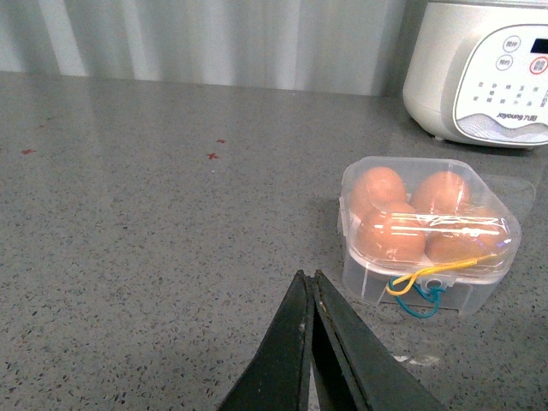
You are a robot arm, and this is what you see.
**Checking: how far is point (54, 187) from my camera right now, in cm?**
33.0 cm

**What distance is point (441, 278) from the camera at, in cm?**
20.2 cm

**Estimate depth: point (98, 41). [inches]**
26.7 in

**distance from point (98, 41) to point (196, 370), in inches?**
28.6 in

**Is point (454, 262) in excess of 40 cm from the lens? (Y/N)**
N

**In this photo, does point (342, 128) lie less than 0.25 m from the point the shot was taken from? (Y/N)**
N

